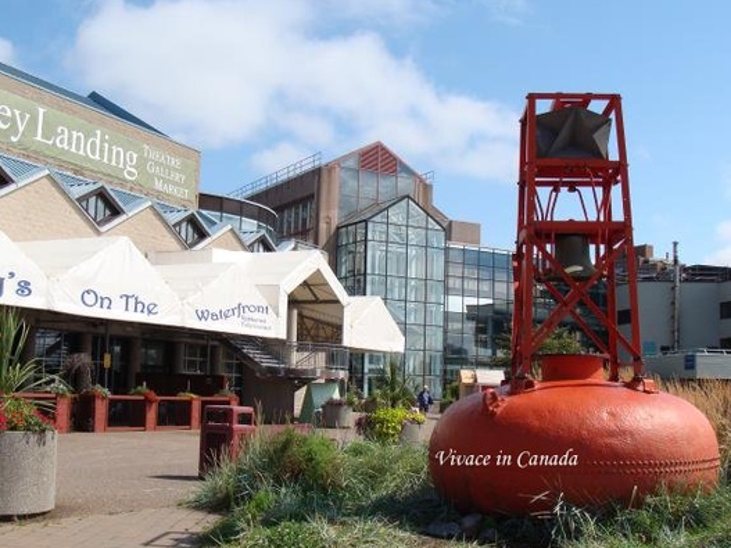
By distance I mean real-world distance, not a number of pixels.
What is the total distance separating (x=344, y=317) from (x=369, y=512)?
27.2 meters

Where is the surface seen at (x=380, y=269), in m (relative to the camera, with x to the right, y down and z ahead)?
(1.01, -0.27, 59.78)

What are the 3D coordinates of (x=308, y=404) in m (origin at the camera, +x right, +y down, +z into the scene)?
(-1.78, 4.09, 28.34)

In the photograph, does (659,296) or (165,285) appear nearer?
(165,285)

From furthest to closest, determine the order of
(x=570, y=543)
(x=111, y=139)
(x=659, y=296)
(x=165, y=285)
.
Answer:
(x=659, y=296) > (x=111, y=139) > (x=165, y=285) > (x=570, y=543)

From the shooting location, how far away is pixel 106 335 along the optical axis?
2840 centimetres

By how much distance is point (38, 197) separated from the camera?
94.4 feet

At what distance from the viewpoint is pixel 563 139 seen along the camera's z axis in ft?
28.1

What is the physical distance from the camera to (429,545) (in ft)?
22.9

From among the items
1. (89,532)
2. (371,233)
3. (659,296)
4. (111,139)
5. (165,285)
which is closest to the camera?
(89,532)

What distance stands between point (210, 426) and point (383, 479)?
3639mm

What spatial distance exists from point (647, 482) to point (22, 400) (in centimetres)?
600

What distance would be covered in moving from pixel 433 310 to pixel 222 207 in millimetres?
18780

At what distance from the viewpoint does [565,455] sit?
710 cm

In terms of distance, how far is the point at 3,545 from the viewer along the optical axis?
7.46 metres

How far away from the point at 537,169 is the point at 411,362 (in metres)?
51.9

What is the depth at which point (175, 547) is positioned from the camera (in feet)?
24.6

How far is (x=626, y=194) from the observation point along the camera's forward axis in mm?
8253

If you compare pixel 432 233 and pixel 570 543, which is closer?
pixel 570 543

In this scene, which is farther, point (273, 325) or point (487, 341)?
point (487, 341)

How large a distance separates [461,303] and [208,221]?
30.2 meters

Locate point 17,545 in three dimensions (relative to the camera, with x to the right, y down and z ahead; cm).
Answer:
(-289, 225, 749)

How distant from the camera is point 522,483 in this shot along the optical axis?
724 centimetres
